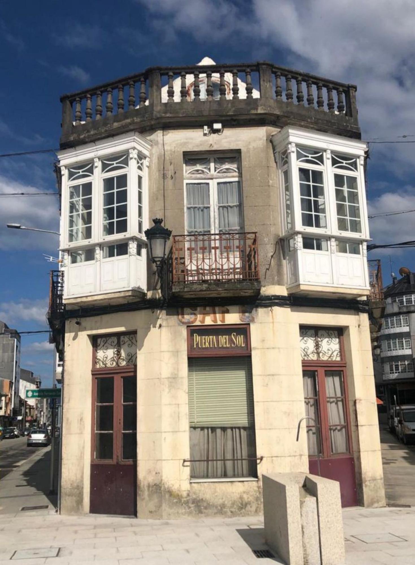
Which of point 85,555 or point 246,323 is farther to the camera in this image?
point 246,323

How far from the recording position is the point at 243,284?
1059 centimetres

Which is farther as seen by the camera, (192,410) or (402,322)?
(402,322)

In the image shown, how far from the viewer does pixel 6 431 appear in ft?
229

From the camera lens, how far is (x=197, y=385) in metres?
10.9

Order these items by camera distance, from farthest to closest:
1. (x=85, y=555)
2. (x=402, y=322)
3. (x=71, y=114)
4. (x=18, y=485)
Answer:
(x=402, y=322), (x=18, y=485), (x=71, y=114), (x=85, y=555)

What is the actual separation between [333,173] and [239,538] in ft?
24.3

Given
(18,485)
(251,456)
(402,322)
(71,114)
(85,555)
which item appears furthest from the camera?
(402,322)

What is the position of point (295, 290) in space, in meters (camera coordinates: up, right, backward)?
(-0.17, 1.76, -10.94)

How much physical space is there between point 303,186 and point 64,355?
20.5 ft

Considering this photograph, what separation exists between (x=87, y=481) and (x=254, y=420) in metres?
3.67

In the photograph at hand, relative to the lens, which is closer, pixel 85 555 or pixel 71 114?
pixel 85 555

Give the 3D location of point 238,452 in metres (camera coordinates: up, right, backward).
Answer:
(-3.27, 0.59, -10.61)

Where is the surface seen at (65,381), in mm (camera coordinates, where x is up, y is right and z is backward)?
(-2125, -3047, -11781)

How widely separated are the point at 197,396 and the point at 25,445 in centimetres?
4555

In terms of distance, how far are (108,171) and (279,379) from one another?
18.6 feet

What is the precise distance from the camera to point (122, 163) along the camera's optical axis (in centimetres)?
1166

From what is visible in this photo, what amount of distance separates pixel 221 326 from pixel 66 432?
3961 millimetres

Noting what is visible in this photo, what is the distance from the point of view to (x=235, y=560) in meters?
7.21

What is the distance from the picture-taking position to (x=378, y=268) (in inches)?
642

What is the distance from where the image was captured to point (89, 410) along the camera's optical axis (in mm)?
11539

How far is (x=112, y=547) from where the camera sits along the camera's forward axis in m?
8.11

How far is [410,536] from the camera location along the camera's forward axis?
8359mm
